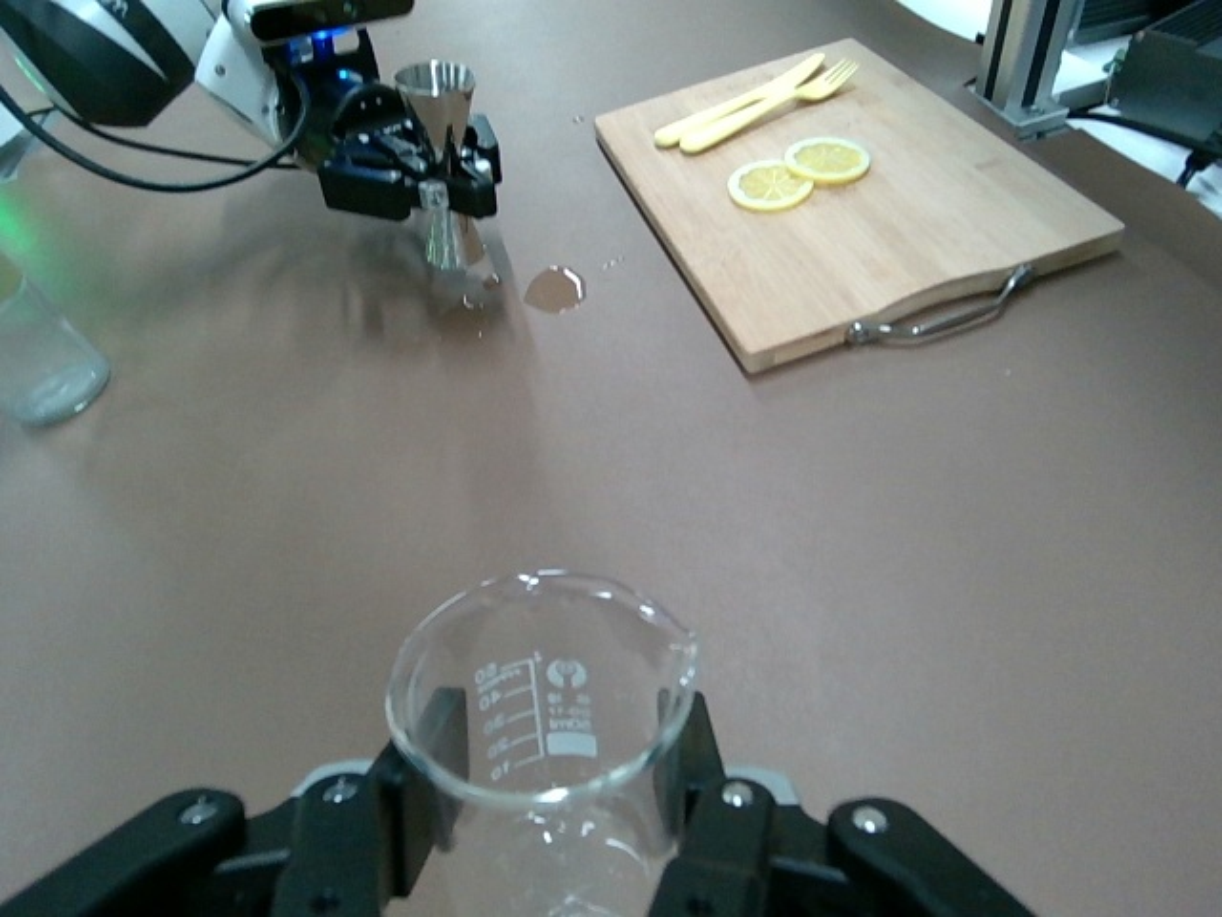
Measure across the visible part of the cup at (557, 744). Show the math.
Physical span ≈ 4.9 cm
Edge pixels: (394, 739), (671, 748)
Span in the image = √((671 - 394)² + (748 - 739)²) = 277 px
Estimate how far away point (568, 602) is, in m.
0.191
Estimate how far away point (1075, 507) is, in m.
0.336
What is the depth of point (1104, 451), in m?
0.352
